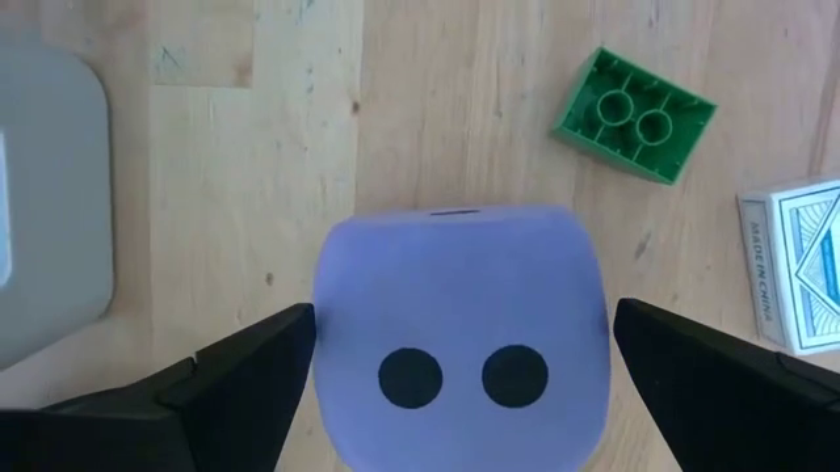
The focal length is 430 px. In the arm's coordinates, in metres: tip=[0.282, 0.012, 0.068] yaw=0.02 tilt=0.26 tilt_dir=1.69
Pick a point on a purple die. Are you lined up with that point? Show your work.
Purple die: pixel (462, 333)
Spot straight below the gripper: (462, 314)
Offset right in the image: about 0.000 m
Offset up in the image: about -0.005 m
Image right, in the arm's axes = (cos(yaw), sin(yaw)) = (cos(0.02), sin(0.02)) = (1.000, 0.020)
Image up, in the arm's axes = (-sin(yaw), cos(yaw)) = (-0.020, 1.000)
Move = offset right * image right + offset up * image up = 0.000 * (1.000, 0.020) + (-0.005) * (-0.020, 1.000) = (0.000, -0.005) m
New position = tip + move = (0.282, 0.012) + (0.000, -0.005) = (0.282, 0.007) m
Distance to move = sqrt(0.000^2 + (-0.005)^2) = 0.005 m
Lined up (within 0.02 m)? 0.005 < 0.02, so yes
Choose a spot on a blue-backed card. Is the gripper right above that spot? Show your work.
Blue-backed card: pixel (794, 262)
Spot straight below the gripper: (462, 314)
Offset right in the image: about 0.129 m
Offset up in the image: about 0.004 m
Image right, in the arm's axes = (cos(yaw), sin(yaw)) = (cos(0.02), sin(0.02)) = (1.000, 0.020)
Image up, in the arm's axes = (-sin(yaw), cos(yaw)) = (-0.020, 1.000)
Move = offset right * image right + offset up * image up = 0.129 * (1.000, 0.020) + 0.004 * (-0.020, 1.000) = (0.129, 0.007) m
New position = tip + move = (0.282, 0.012) + (0.129, 0.007) = (0.411, 0.019) m
Distance to move = sqrt(0.129^2 + 0.007^2) = 0.129 m
Lined up (within 0.02 m)? 0.129 >= 0.02, so no
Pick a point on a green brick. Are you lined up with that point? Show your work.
Green brick: pixel (635, 117)
Spot straight below the gripper: (462, 314)
Offset right in the image: about 0.067 m
Offset up in the image: about 0.060 m
Image right, in the arm's axes = (cos(yaw), sin(yaw)) = (cos(0.02), sin(0.02)) = (1.000, 0.020)
Image up, in the arm's axes = (-sin(yaw), cos(yaw)) = (-0.020, 1.000)
Move = offset right * image right + offset up * image up = 0.067 * (1.000, 0.020) + 0.060 * (-0.020, 1.000) = (0.066, 0.061) m
New position = tip + move = (0.282, 0.012) + (0.066, 0.061) = (0.348, 0.073) m
Distance to move = sqrt(0.066^2 + 0.061^2) = 0.090 m
Lined up (within 0.02 m)? 0.090 >= 0.02, so no
